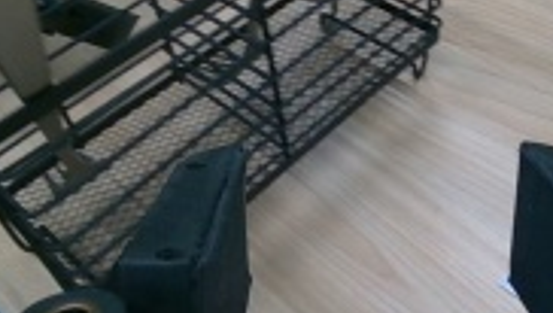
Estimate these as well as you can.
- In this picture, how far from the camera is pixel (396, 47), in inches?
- 13.6 inches
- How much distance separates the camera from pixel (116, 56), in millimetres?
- 188 millimetres
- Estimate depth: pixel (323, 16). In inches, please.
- 14.1 inches
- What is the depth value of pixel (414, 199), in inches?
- 11.5 inches
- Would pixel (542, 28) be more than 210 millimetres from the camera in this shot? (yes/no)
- Yes
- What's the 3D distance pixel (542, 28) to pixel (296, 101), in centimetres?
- 14.1 centimetres
